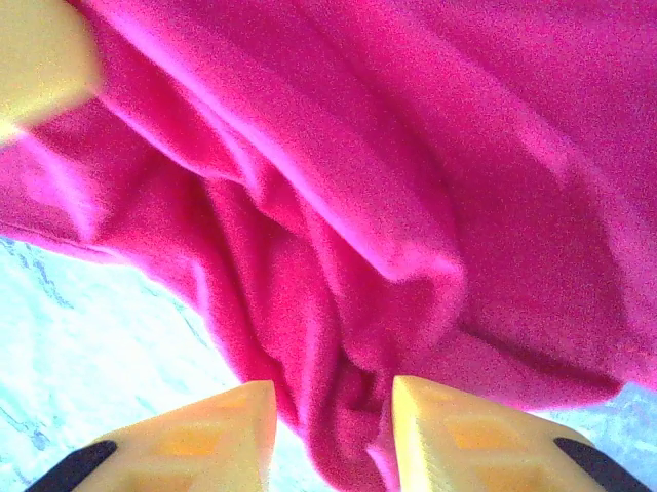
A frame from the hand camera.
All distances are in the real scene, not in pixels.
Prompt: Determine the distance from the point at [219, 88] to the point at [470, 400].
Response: 8 centimetres

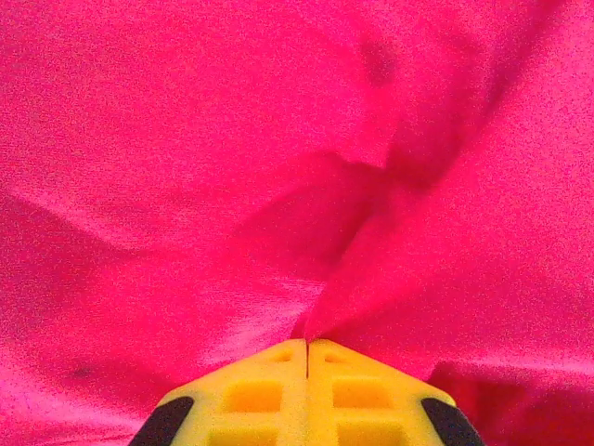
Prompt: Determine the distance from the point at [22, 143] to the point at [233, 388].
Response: 9 centimetres

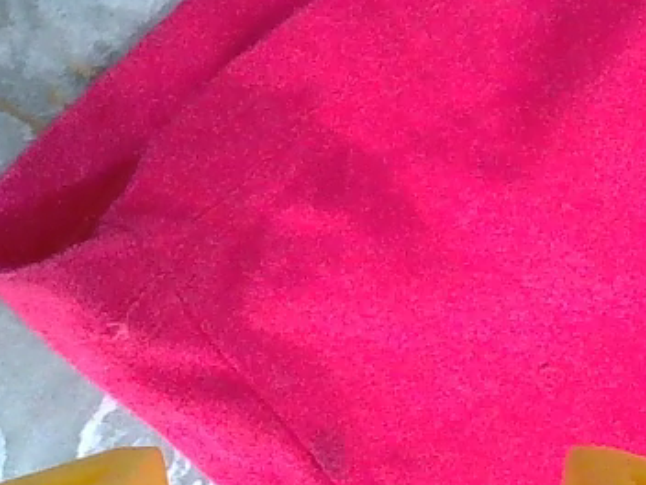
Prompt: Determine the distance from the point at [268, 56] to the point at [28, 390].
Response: 7 centimetres

